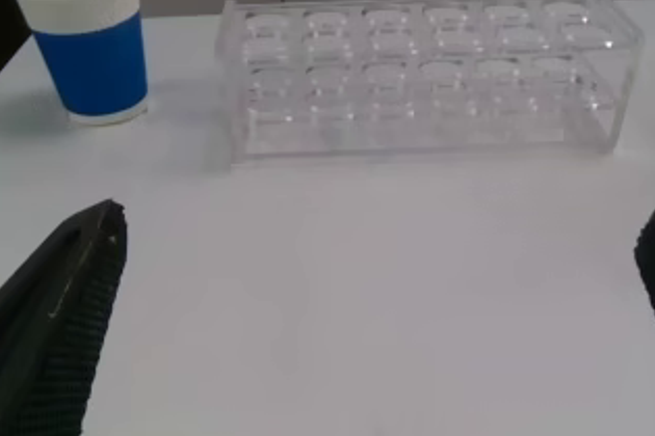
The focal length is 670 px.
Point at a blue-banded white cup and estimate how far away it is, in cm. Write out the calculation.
Position in the image: (84, 23)
Edge pixels: (38, 45), (142, 37)
Size in pixels = √((142 - 38)² + (45 - 37)²) = 104 px
Physical size ≈ 6.4 cm
Distance from the camera = focal length × physical size / size in pixels = 670 × 6.4 / 104 = 41.2 cm
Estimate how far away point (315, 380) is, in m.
0.29
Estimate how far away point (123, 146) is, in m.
0.44
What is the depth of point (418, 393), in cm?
28.0
